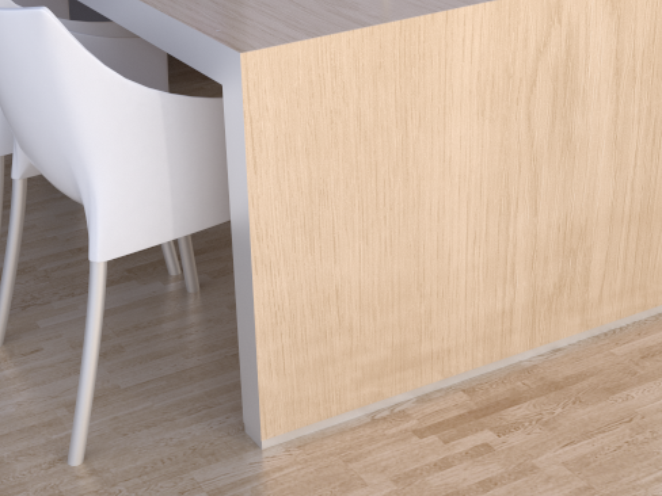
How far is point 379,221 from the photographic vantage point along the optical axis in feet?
6.74

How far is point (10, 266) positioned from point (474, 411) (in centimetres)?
96

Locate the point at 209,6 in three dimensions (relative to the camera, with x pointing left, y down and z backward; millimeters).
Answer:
(205, -405, -2040)

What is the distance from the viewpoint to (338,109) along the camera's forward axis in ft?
6.31

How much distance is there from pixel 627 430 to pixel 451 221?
48 centimetres

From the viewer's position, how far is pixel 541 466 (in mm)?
2060

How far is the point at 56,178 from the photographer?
2.02 m

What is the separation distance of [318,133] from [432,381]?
59cm

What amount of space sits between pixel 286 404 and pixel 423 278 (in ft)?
1.08

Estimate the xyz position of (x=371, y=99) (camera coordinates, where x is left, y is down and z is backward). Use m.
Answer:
(-0.06, -0.24, -1.95)

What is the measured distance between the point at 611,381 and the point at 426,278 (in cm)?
43

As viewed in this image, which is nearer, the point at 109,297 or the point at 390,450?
the point at 390,450

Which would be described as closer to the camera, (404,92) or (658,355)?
(404,92)

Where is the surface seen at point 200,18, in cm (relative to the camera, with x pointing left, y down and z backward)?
(21, -37, -197)

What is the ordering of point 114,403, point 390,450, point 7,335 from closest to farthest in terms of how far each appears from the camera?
point 390,450 < point 114,403 < point 7,335

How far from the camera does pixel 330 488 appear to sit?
2.01 meters

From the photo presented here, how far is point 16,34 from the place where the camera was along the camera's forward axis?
184cm

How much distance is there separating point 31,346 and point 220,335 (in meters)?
0.39

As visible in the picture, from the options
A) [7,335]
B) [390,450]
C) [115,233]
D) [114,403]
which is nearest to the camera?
[115,233]

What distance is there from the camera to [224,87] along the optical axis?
1.87 metres

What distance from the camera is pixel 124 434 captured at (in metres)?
2.16

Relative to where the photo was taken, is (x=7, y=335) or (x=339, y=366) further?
(x=7, y=335)

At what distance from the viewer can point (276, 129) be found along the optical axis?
188cm
